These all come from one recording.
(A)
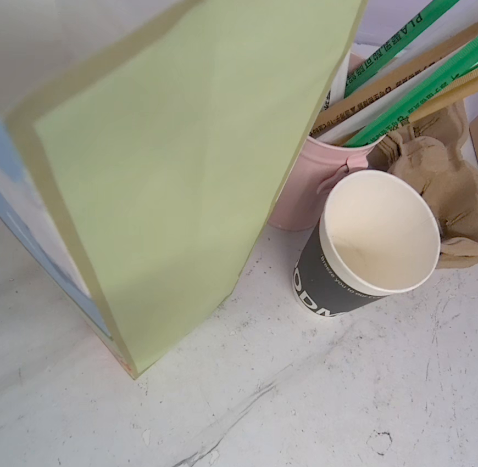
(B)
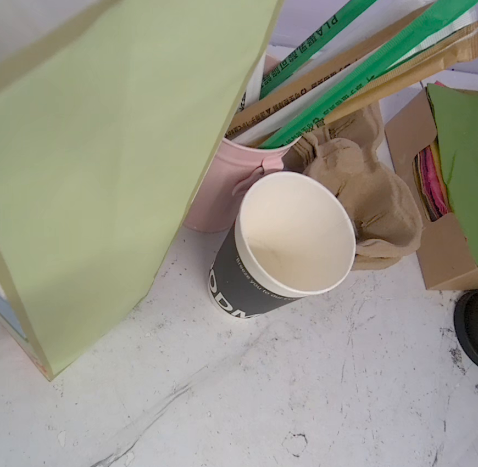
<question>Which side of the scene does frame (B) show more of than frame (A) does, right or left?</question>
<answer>right</answer>
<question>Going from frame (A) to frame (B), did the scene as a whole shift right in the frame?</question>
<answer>no</answer>
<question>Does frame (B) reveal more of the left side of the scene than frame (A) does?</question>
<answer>no</answer>
